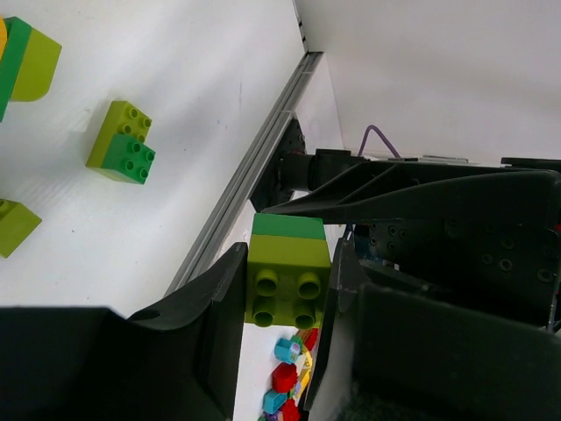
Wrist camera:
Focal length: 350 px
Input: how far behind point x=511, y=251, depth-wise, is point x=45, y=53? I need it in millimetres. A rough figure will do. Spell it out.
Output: Seventy millimetres
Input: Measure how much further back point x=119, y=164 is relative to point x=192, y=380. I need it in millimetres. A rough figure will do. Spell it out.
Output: Two hundred six millimetres
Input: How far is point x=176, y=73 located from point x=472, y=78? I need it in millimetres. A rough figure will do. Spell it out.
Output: Five hundred fifty-seven millimetres
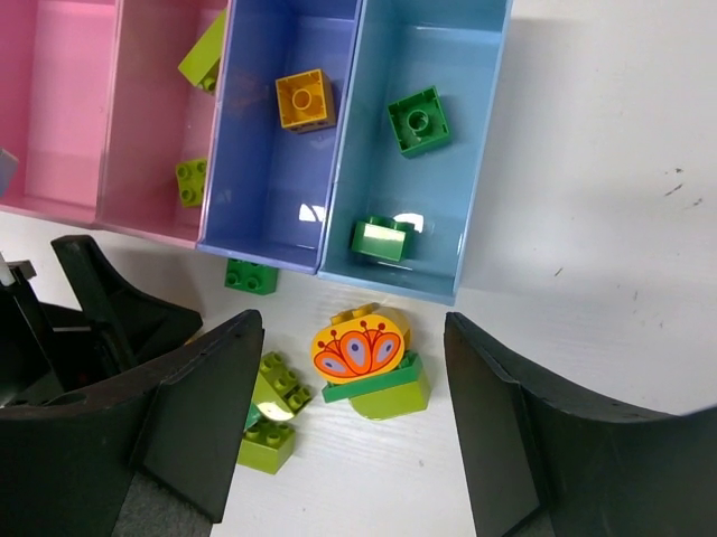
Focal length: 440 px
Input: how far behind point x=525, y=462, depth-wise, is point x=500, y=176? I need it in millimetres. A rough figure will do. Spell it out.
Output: Two hundred ten millimetres
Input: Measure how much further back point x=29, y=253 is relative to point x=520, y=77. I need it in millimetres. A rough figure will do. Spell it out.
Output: One hundred millimetres
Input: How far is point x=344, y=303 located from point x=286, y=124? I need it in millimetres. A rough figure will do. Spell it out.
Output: One hundred twenty-seven millimetres
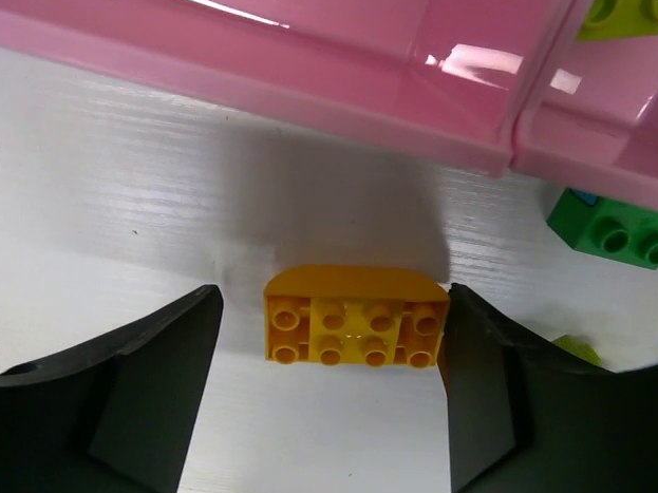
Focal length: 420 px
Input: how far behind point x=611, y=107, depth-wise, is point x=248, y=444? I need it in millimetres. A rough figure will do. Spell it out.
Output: Eighty-three millimetres
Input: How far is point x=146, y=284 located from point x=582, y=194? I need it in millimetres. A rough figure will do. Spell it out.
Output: One hundred fifty-six millimetres
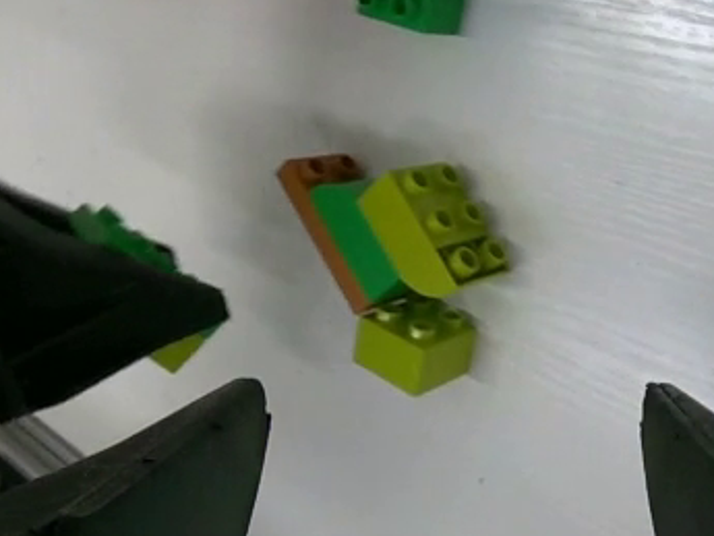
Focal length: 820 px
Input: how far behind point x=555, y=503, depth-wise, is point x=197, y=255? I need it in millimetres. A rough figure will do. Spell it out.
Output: One hundred twenty-eight millimetres
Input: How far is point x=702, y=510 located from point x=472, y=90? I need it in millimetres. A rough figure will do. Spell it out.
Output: Two hundred three millimetres
